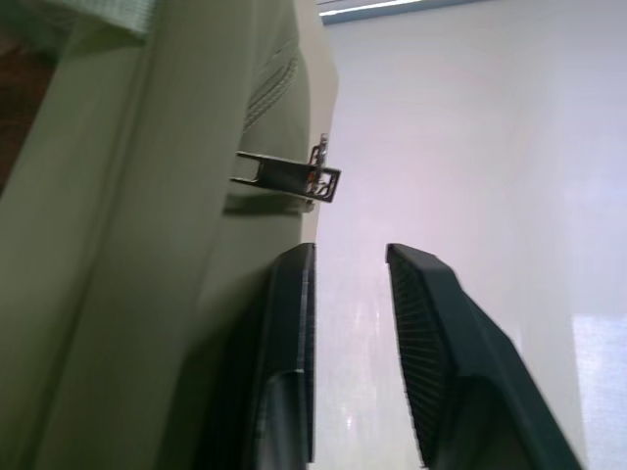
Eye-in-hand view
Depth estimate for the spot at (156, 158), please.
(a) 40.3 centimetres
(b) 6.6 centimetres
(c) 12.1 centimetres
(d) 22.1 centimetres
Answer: (b) 6.6 centimetres
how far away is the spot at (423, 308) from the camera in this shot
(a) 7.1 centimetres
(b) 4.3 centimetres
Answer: (a) 7.1 centimetres
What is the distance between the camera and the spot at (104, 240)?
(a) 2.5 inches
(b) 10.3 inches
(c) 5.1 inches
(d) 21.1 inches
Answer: (a) 2.5 inches
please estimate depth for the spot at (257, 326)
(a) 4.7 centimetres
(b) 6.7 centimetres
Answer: (b) 6.7 centimetres
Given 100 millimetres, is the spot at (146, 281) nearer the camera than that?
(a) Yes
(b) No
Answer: (a) Yes
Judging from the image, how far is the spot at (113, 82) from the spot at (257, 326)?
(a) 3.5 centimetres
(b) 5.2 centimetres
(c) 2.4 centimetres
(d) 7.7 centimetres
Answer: (b) 5.2 centimetres
